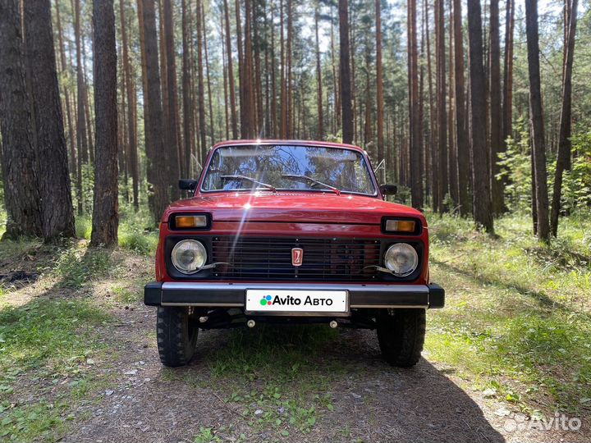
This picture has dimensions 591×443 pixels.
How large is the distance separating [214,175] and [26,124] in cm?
637

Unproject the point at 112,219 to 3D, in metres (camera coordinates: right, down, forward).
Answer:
(-3.68, -0.04, 8.09)

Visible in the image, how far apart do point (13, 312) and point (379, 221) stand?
435 centimetres

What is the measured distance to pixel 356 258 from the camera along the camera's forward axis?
2963mm

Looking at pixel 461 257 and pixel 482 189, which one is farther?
pixel 482 189

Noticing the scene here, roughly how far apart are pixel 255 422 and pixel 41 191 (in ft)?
24.0

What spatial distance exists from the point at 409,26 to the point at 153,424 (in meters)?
21.0

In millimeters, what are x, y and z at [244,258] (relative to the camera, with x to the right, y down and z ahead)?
(-371, 264, 2916)

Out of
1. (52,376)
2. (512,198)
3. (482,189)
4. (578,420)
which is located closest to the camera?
(578,420)

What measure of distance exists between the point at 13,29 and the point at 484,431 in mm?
10082

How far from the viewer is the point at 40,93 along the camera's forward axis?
7.87m

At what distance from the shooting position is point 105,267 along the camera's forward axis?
686 cm

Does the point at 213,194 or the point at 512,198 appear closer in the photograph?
the point at 213,194

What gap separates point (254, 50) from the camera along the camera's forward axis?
21.4 m

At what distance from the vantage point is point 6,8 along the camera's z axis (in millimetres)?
7934

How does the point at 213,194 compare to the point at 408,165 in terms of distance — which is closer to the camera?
the point at 213,194

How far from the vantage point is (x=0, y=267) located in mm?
6566

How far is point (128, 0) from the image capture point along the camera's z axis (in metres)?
21.8

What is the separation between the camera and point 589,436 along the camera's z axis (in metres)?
2.55

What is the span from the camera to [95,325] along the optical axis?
182 inches

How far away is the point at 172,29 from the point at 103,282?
1236cm

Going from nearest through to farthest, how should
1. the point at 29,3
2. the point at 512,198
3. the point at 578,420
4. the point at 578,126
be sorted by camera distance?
the point at 578,420 → the point at 29,3 → the point at 578,126 → the point at 512,198

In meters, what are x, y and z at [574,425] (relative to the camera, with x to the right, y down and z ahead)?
(1.84, 1.34, 2.66)
